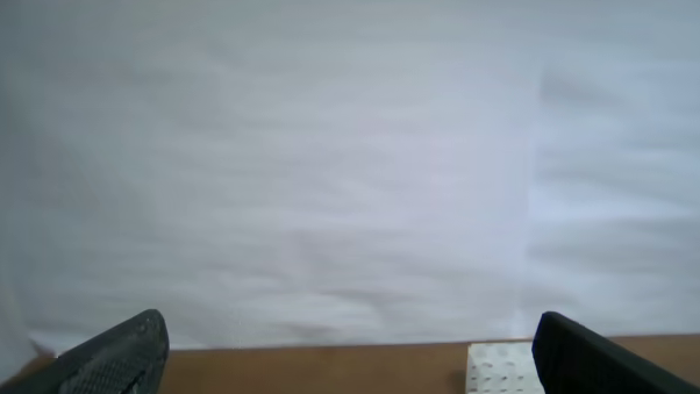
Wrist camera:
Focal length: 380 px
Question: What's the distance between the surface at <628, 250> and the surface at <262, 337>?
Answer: 25.6 inches

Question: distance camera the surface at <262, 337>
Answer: 26.6 inches

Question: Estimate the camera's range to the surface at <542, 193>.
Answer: 24.0 inches

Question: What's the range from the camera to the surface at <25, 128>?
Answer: 23.0 inches

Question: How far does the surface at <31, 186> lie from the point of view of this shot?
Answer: 23.9 inches

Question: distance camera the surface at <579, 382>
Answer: 3.0 inches

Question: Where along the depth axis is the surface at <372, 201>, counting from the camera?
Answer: 24.1 inches

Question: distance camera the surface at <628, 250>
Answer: 25.0 inches

